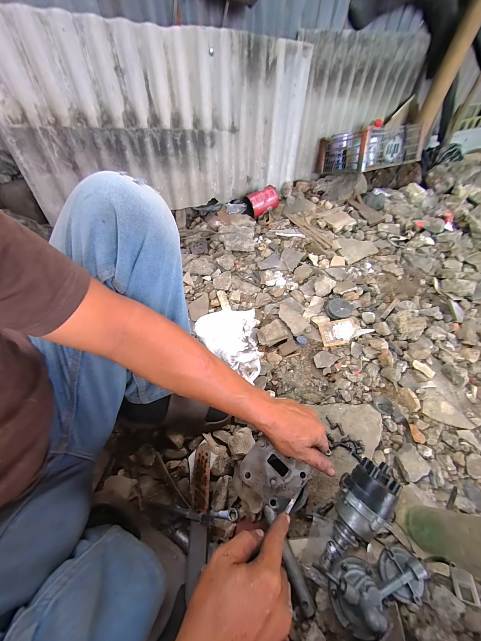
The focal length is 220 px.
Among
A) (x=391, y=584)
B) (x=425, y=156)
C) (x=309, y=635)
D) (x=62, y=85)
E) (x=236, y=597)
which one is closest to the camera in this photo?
(x=236, y=597)

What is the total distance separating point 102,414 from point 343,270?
0.808 metres

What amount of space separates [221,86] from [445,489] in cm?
129.5

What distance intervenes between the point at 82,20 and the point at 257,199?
660 millimetres

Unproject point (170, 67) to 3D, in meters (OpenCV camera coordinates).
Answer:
(-0.219, -0.797, 0.699)

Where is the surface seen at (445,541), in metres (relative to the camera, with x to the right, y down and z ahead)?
(0.291, 0.314, 0.316)

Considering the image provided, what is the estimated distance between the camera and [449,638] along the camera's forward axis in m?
0.341

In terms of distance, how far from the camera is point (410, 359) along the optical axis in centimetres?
58.3

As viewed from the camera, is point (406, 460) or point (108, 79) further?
point (108, 79)

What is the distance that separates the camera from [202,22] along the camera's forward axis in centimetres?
71.0

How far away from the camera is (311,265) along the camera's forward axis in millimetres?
809

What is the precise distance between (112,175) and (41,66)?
0.722 m

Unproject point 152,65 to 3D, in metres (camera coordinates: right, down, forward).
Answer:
(-0.269, -0.779, 0.678)

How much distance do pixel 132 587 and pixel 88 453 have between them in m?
0.173

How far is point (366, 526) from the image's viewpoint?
35.8cm

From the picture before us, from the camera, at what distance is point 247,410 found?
31.1 cm

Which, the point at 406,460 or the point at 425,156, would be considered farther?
the point at 425,156

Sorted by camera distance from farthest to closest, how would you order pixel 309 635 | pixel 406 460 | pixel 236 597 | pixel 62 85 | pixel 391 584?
pixel 62 85
pixel 406 460
pixel 309 635
pixel 391 584
pixel 236 597

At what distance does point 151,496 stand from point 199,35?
127.8 cm

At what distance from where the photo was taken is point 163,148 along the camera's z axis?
80.7 cm

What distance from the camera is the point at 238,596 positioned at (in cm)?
19.8

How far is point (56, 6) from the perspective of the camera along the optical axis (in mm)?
561

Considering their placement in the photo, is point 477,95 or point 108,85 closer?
point 108,85
